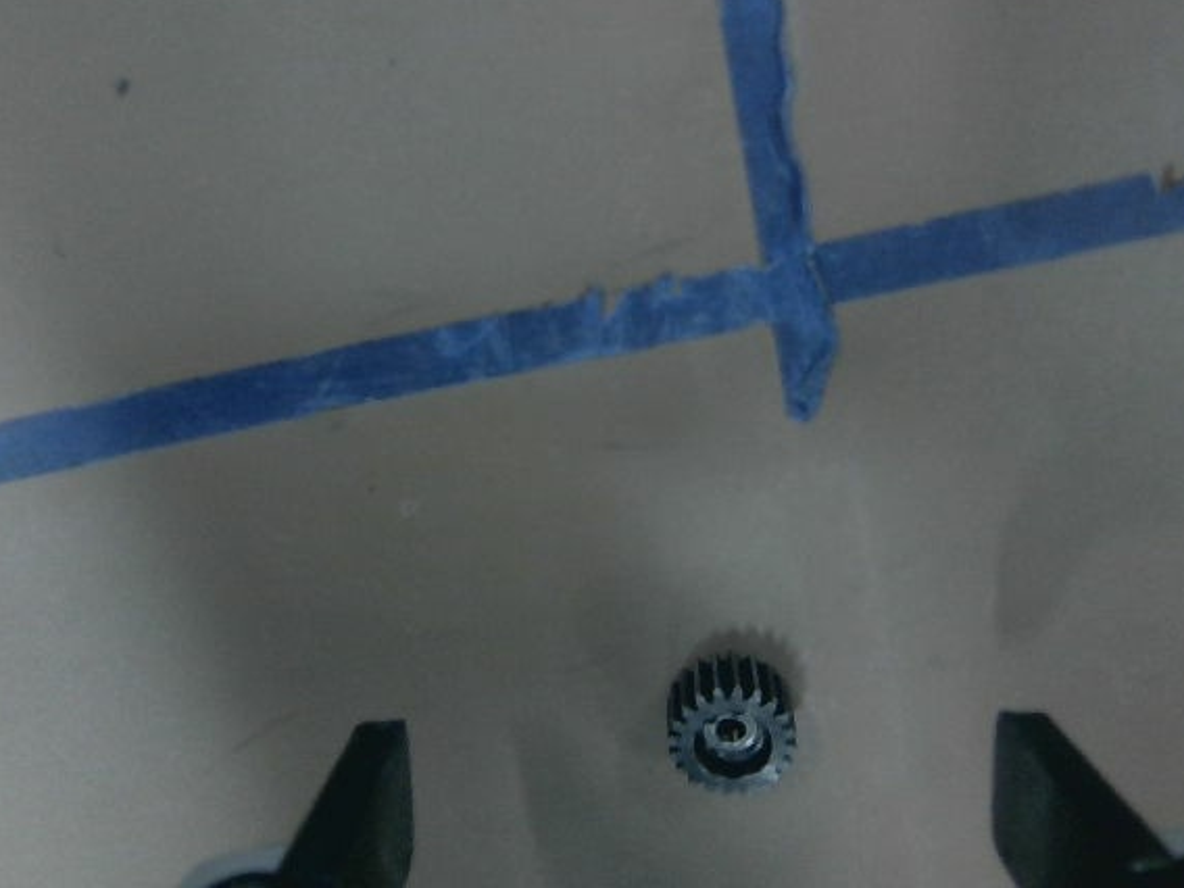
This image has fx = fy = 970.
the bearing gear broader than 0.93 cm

yep

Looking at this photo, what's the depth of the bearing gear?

In camera coordinates, the bearing gear has a depth of 16.4 cm.

